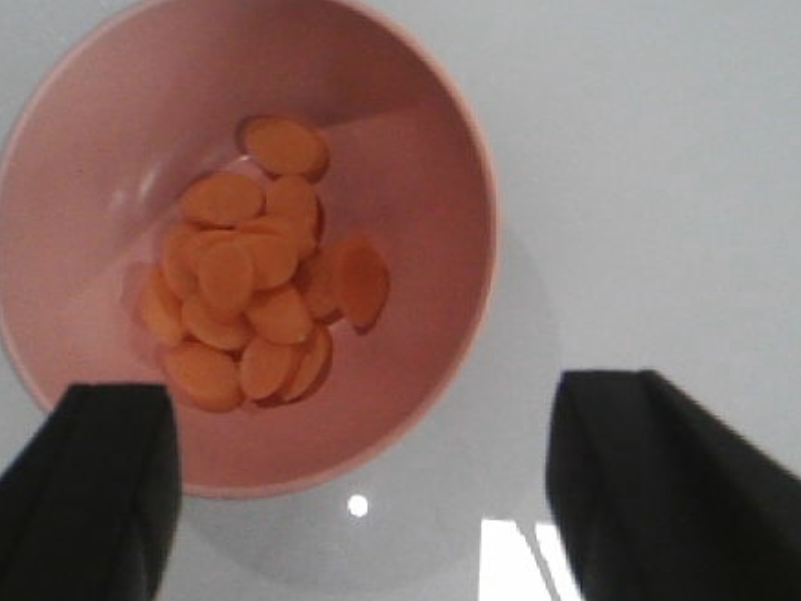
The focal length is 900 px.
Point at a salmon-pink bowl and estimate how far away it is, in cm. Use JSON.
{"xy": [140, 109], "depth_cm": 27.8}
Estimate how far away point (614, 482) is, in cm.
9.1
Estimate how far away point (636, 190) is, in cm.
29.4
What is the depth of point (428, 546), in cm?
28.4
